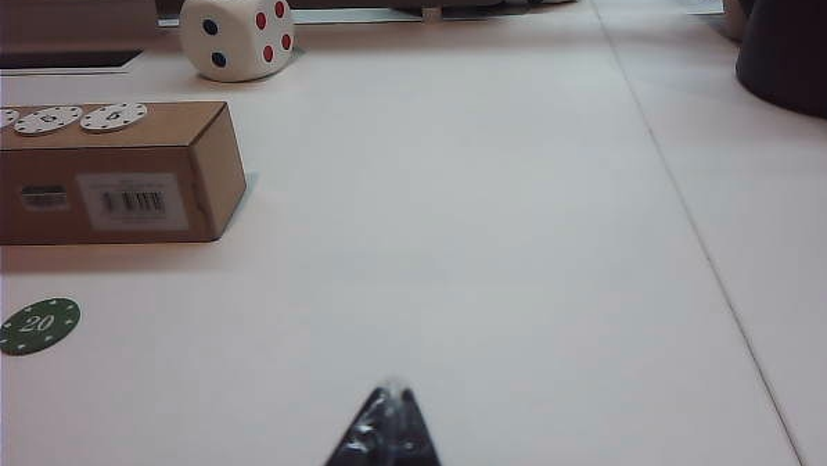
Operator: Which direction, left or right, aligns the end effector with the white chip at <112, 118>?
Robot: Left for the white chip at <112, 118>.
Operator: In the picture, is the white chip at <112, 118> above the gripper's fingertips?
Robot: Yep.
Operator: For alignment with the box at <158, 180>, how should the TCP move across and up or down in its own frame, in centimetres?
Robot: In the gripper frame, pointing the fingers straight at the box at <158, 180> calls for a shift of 16.8 centimetres to the left and 13.1 centimetres down.
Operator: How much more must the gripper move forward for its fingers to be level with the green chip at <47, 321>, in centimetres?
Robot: 17.0 centimetres along the approach axis.
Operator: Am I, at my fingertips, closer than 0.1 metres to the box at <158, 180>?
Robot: Nope
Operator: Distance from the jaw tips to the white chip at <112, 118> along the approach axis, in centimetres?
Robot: The white chip at <112, 118>: 27.6 centimetres.
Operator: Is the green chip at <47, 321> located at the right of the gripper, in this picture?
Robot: Nope
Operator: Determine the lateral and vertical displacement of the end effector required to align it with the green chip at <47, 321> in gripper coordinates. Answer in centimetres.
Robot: Shift 20.8 centimetres to the left and 17.2 centimetres down.
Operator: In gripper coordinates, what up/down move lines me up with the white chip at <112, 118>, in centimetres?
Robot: The TCP, moving up or down in the gripper's own frame to center on the white chip at <112, 118>, needs to go 10.9 centimetres down.
